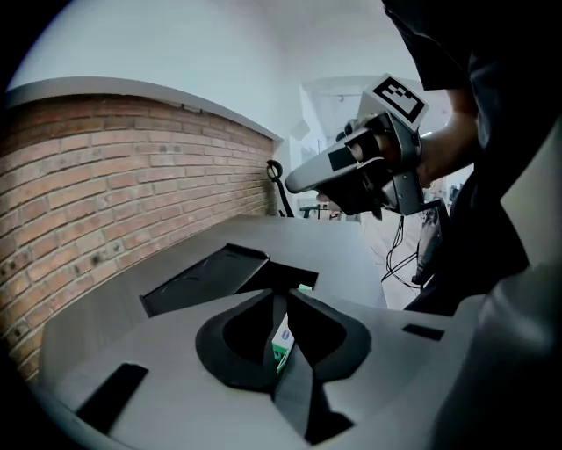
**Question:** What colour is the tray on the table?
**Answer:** The tray is black.

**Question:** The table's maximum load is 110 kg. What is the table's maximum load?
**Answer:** 110 kg

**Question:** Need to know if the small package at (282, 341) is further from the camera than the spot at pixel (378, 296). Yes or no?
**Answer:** No.

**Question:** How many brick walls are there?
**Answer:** There is one brick wall.

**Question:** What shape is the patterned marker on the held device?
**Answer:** The marker is square.

